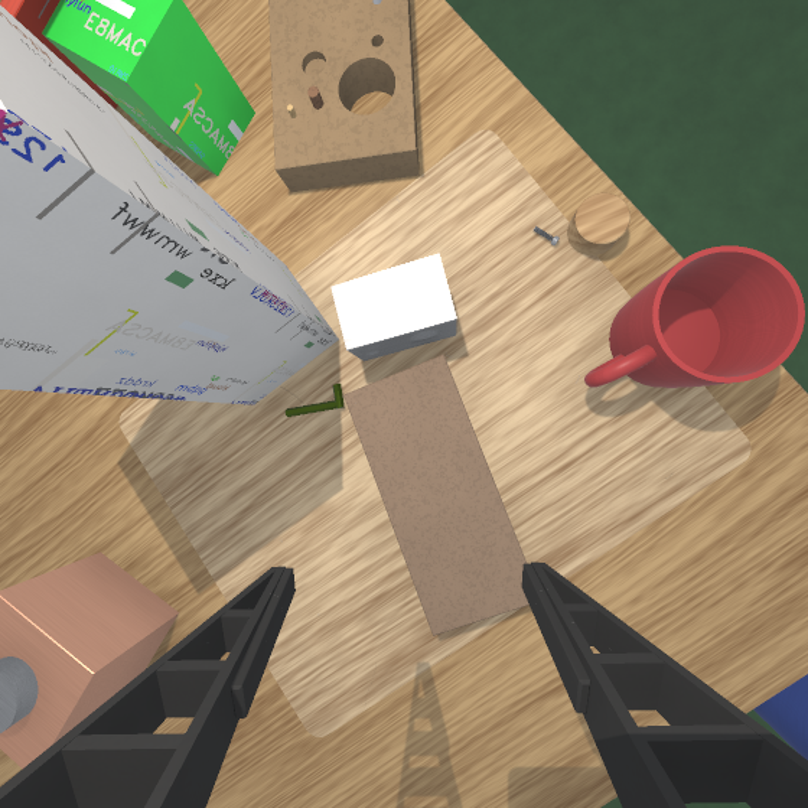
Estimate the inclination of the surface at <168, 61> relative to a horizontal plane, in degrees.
90 degrees

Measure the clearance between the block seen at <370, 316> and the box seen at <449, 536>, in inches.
0.6 inches

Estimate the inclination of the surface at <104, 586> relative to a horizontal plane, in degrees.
90 degrees

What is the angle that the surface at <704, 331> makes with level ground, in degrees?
0 degrees

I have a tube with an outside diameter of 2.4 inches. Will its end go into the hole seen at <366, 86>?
no

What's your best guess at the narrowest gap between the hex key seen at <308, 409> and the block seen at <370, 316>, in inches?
1.0 inches

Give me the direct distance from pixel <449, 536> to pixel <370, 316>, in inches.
6.1 inches

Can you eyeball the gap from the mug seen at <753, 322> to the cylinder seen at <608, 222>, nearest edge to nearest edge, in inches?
1.5 inches

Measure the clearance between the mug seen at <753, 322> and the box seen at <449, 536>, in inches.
3.0 inches

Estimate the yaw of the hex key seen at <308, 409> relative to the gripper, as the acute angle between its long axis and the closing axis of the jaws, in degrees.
8 degrees

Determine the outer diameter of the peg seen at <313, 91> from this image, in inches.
0.3 inches

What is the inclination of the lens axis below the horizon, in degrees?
82 degrees

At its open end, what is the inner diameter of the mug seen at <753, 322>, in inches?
2.7 inches

